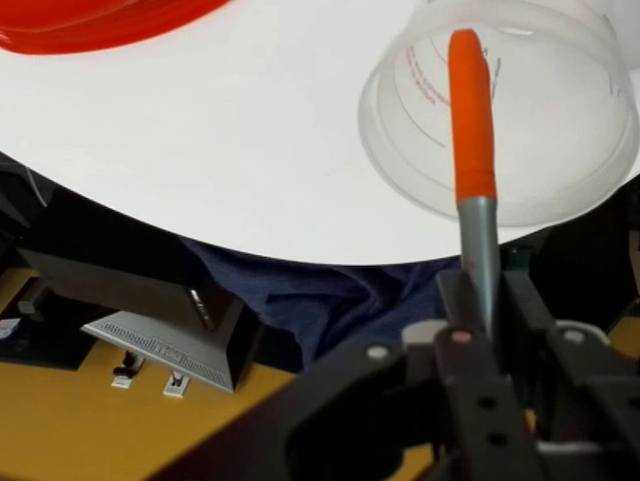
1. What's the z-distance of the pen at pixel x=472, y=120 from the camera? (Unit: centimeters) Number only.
16
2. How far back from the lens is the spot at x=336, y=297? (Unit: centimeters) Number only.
72
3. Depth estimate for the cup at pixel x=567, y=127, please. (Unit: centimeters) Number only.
22
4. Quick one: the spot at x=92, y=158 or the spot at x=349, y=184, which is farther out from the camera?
spot at x=92, y=158
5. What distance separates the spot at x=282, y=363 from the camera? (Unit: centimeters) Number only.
138
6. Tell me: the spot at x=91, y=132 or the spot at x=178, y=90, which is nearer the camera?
spot at x=178, y=90
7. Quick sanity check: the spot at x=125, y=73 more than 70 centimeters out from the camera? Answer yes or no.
No
